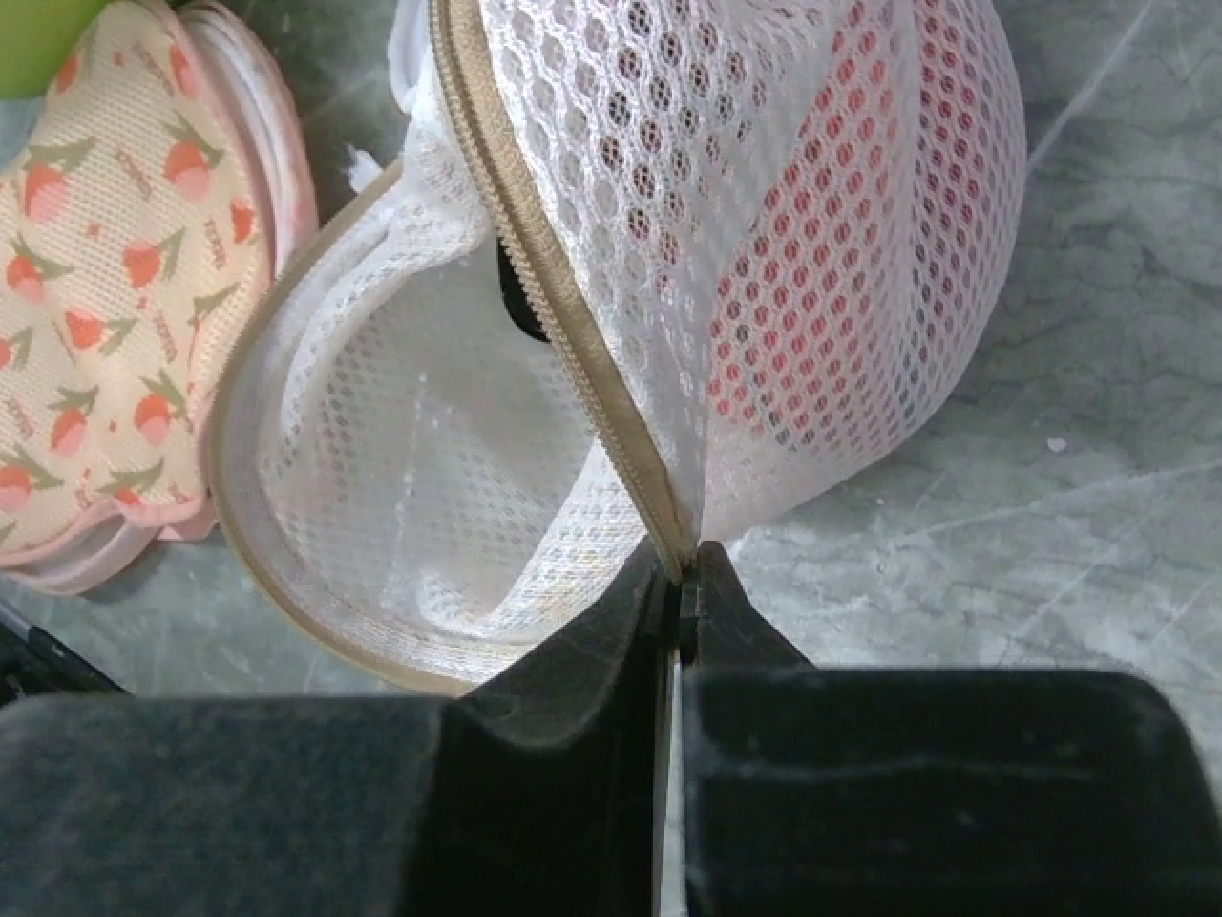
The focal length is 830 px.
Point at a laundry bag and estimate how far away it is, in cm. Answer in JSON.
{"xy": [722, 170], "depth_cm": 11.4}
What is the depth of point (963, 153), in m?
0.16
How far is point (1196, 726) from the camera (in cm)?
19.7
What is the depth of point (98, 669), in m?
0.43
